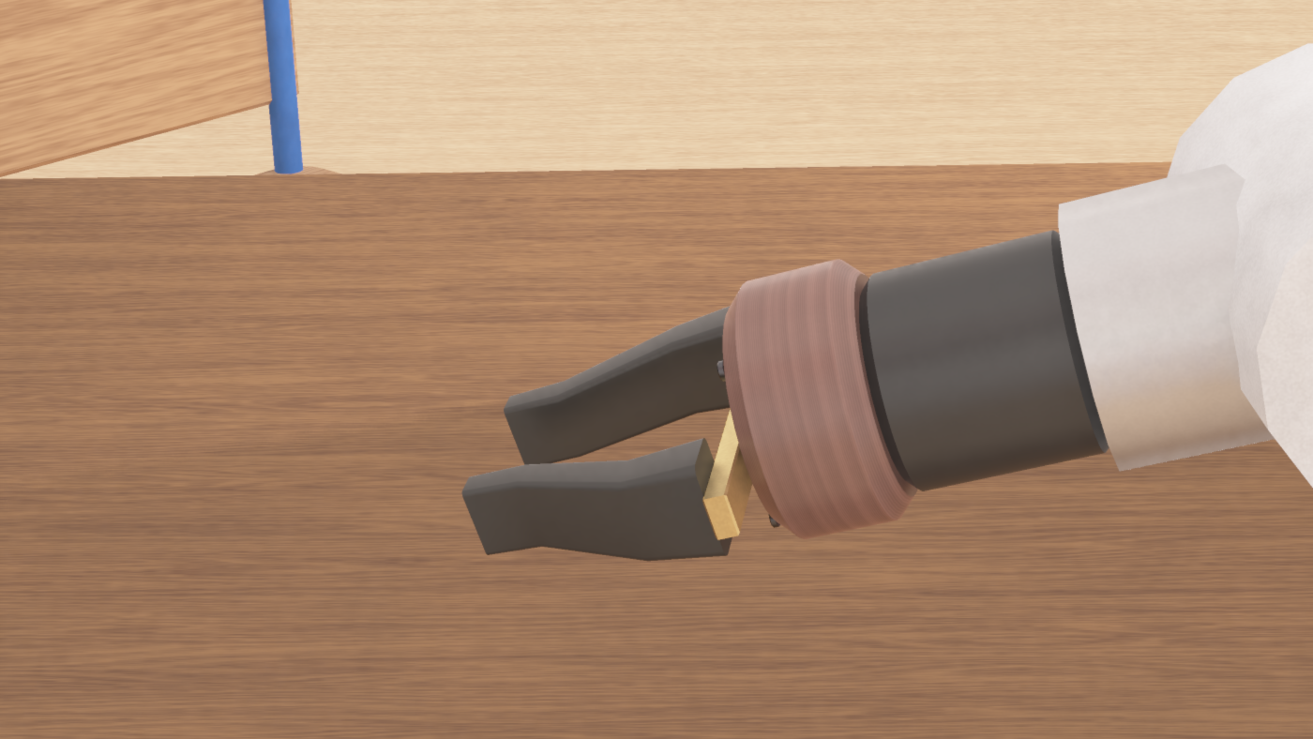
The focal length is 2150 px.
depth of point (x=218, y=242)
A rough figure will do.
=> 1289 mm
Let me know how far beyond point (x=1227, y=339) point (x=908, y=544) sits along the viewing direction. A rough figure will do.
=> 425 mm
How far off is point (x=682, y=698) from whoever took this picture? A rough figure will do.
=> 795 mm
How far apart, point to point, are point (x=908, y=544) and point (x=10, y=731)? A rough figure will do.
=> 368 mm
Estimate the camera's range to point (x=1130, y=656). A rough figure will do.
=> 817 mm
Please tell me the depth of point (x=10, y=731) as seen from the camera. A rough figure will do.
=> 783 mm
